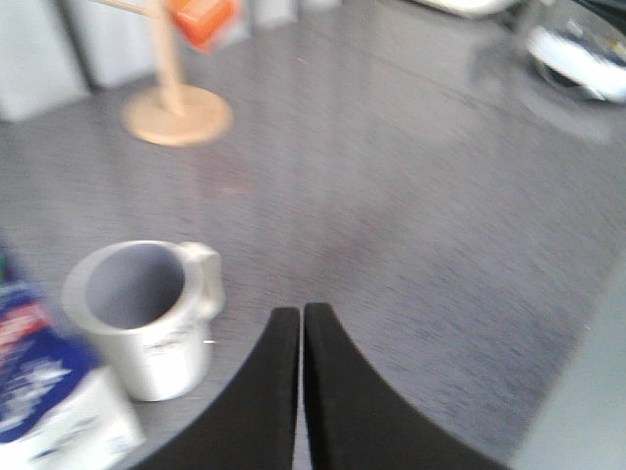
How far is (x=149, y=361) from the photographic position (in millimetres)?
318

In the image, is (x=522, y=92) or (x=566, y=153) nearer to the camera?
(x=566, y=153)

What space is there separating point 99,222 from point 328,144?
278 millimetres

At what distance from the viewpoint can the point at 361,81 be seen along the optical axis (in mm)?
708

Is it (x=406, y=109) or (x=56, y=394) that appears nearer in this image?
(x=56, y=394)

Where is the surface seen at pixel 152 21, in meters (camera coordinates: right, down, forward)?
(-0.184, -0.246, 0.548)

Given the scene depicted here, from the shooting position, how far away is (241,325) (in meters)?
0.414

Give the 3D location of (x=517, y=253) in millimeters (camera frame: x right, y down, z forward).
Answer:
(206, 18, 488)

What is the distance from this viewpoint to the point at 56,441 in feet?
0.881

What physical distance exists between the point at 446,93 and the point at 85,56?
500 millimetres

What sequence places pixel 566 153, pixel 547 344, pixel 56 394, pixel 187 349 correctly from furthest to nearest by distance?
pixel 566 153 > pixel 547 344 > pixel 187 349 > pixel 56 394

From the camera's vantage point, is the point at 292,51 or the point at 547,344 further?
the point at 292,51

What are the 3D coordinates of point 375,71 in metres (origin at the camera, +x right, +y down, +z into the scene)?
(0.097, -0.251, 0.732)

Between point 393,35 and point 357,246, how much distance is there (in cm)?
50.7

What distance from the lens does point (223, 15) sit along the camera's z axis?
57.0cm

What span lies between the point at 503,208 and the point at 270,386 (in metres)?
0.495

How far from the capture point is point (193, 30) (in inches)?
22.07

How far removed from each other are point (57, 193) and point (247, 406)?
533 millimetres

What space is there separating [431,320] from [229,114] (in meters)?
0.384

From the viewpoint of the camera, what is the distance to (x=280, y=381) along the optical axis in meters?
0.081

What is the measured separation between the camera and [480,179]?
0.554 m

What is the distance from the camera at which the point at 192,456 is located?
2.47 inches

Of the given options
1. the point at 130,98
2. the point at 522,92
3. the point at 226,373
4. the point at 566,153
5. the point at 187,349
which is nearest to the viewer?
the point at 187,349
